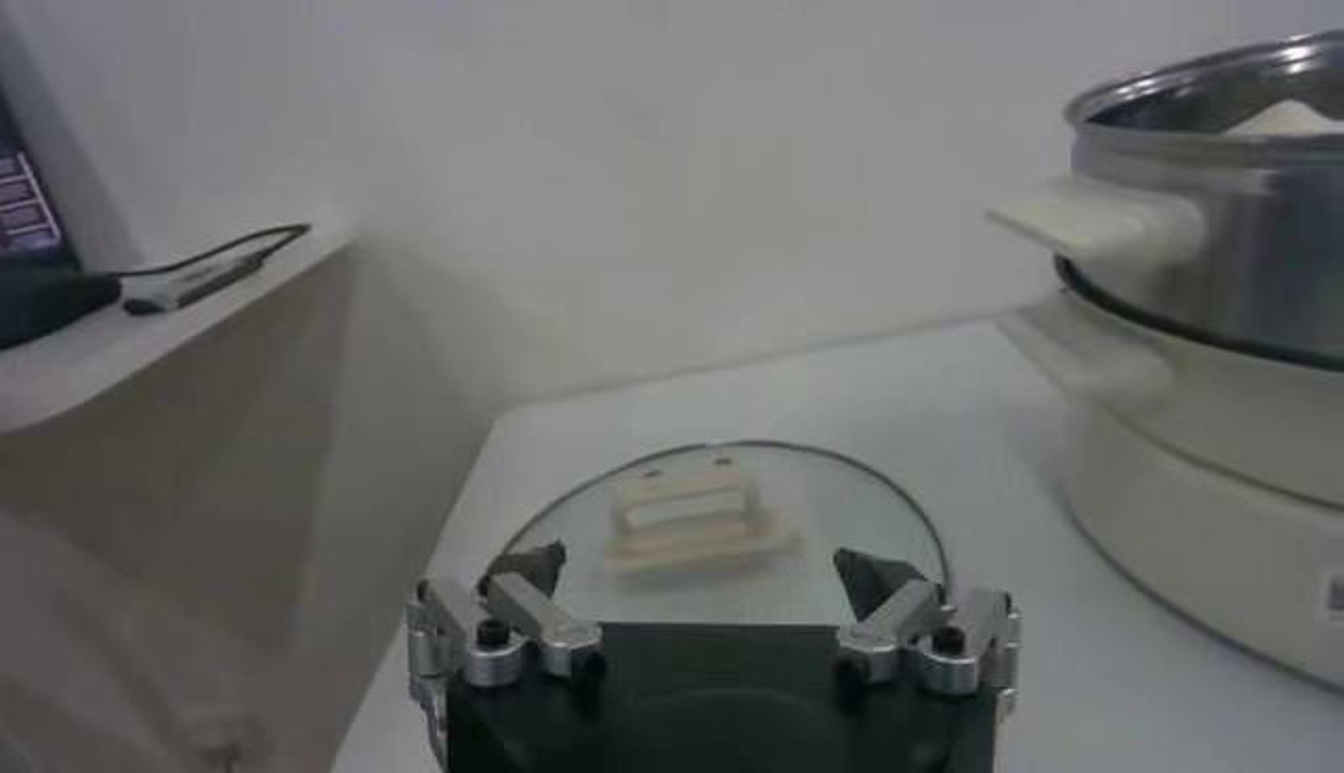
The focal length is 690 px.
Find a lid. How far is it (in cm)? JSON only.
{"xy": [702, 534], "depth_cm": 38.2}
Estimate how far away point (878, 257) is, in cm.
61.1
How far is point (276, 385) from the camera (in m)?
0.656
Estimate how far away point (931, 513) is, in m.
0.420
